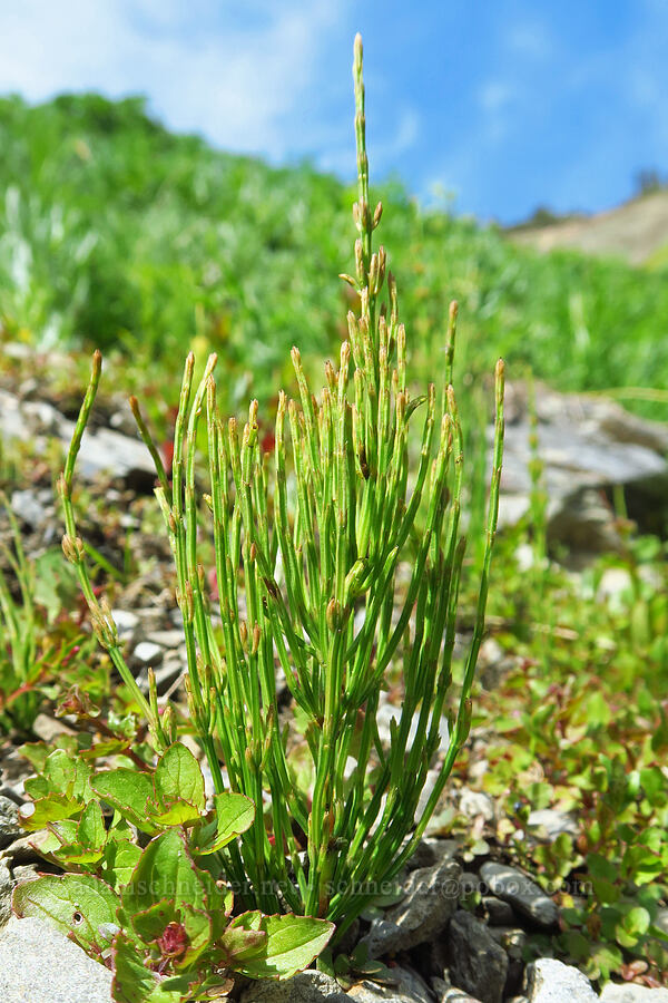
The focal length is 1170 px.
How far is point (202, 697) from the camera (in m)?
0.266
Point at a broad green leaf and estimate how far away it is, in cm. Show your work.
Pixel: (70, 905)
Opposite edges: (15, 889), (116, 919)
Size in pixels = √((116 − 15)² + (919 − 889)²) = 105 px
Real size ≈ 2.3 cm
Depth = focal length × real size / size in pixels = 1170 × 2.3 / 105 = 25.6 cm
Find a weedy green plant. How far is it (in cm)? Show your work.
Pixel: (318, 605)
Opposite edges: (298, 913), (359, 44)
Size in pixels = √((359 − 298)² + (913 − 44)²) = 871 px
Real size ≈ 19.2 cm
Depth = focal length × real size / size in pixels = 1170 × 19.2 / 871 = 25.8 cm
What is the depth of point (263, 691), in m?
0.264
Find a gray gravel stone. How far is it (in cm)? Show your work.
Pixel: (418, 909)
Opposite edges: (372, 956), (459, 866)
Size in pixels = √((459 − 372)² + (956 − 866)²) = 125 px
Real size ≈ 3.1 cm
Depth = focal length × real size / size in pixels = 1170 × 3.1 / 125 = 29.0 cm
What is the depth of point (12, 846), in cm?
28.3
